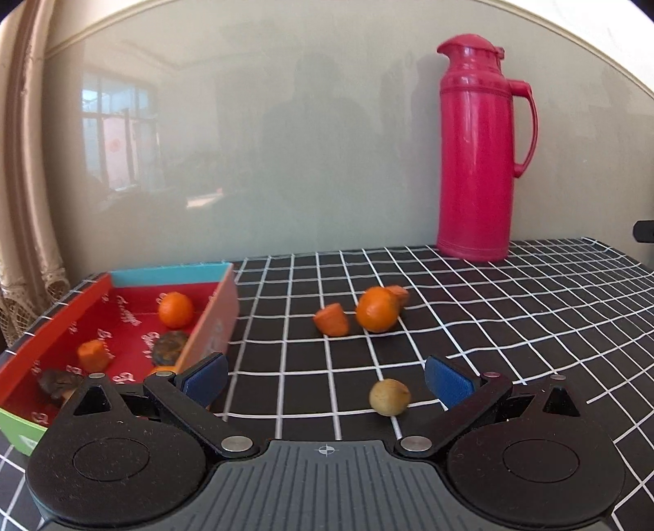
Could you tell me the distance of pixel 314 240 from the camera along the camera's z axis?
521mm

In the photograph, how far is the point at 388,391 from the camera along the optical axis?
0.576 feet

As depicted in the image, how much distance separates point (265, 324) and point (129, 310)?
0.175 metres

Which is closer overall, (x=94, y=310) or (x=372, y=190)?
(x=94, y=310)

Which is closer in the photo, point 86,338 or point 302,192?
point 86,338

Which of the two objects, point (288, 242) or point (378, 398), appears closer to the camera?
point (378, 398)

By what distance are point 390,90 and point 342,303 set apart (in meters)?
0.368

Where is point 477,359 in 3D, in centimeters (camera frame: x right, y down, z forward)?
(12.5, 6.4, 22.7)

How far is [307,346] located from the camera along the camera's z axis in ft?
0.862

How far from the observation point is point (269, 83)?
413mm

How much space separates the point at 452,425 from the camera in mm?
67

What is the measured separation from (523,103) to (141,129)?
0.725 metres

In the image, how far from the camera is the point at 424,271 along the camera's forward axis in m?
0.404

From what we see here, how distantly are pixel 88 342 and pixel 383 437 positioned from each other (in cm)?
26.4

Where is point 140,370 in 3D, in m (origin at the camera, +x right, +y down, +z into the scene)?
(-0.161, 0.076, 0.220)

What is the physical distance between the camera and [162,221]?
19.06 inches

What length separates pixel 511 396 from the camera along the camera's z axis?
3.14 inches
